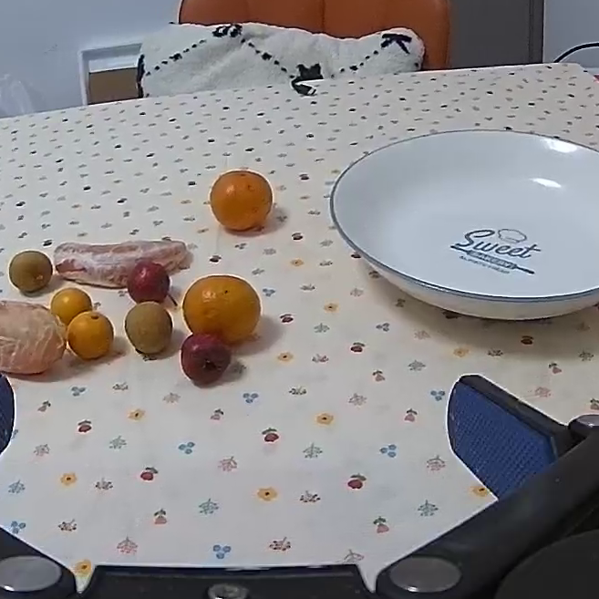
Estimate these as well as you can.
Hey, which is nearer the camera, the white bowl or the orange seen at (220, 305)? -> the orange
Compared to 10 centimetres, is the orange seen at (220, 305) wider? -> no
Depth estimate for the red fruit seen at (205, 355), please. No need to be exact. Write numbers in words. -> thirty-two centimetres
